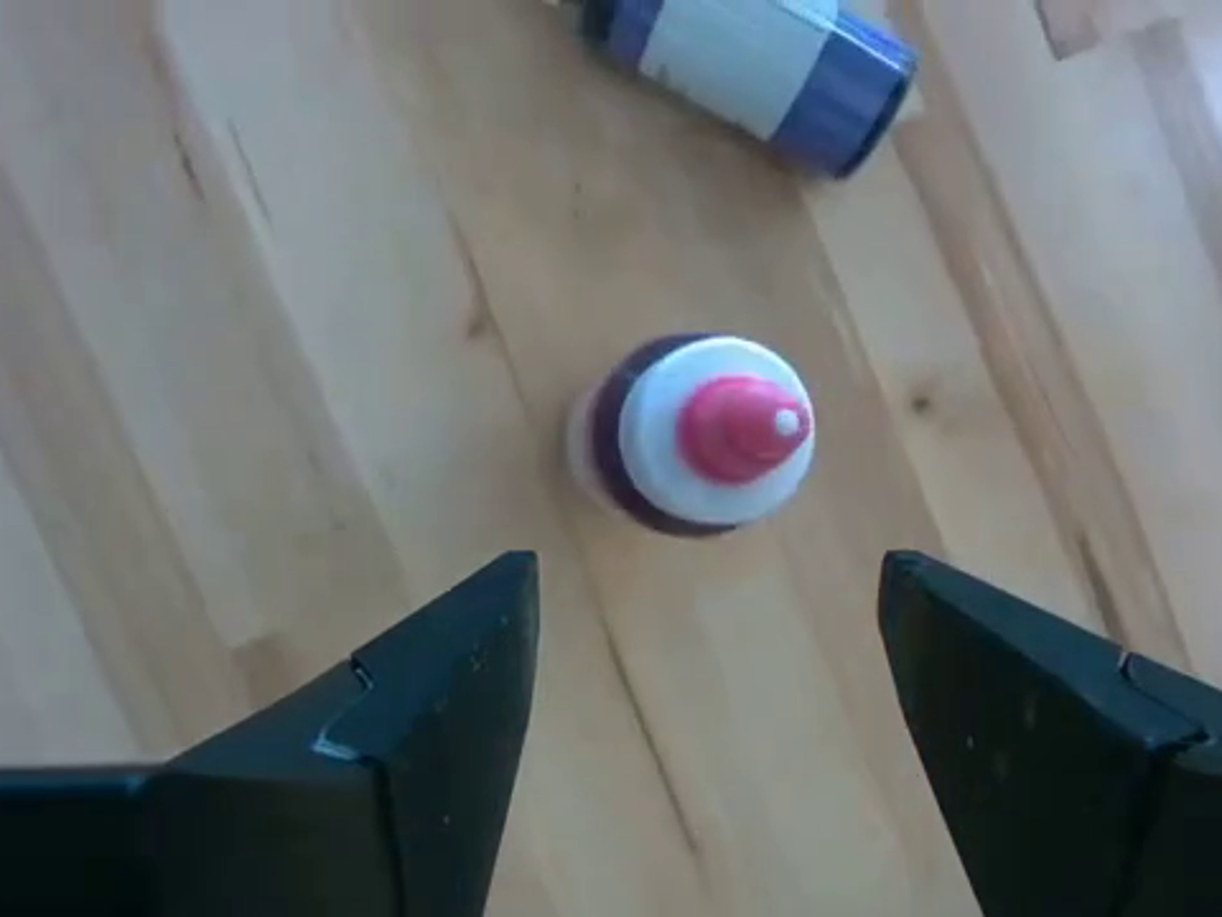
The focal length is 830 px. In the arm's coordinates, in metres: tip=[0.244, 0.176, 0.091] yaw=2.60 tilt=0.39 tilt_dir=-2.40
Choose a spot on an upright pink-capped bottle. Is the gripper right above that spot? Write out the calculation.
Upright pink-capped bottle: at (696, 436)
Going straight down, the gripper lands at: (645, 535)
Offset right in the image ~ -0.005 m (as if seen from straight overhead; perspective puts the point's pixel right of the landing spot)
Offset up in the image ~ 0.022 m
Image right, in the arm's axes = (cos(yaw), sin(yaw)) = (cos(2.60), sin(2.60)) = (-0.857, 0.516)
Image up, in the arm's axes = (-sin(yaw), cos(yaw)) = (-0.516, -0.857)
Move = offset right * image right + offset up * image up = -0.005 * (-0.857, 0.516) + 0.022 * (-0.516, -0.857) = (-0.007, -0.021) m
Goal = tip + move = (0.244, 0.176) + (-0.007, -0.021) = (0.237, 0.155) m
Length of the move = sqrt((-0.007)**2 + (-0.021)**2) = 0.022 m
Lined up (within 0.02 m)? 0.022 >= 0.02, so no
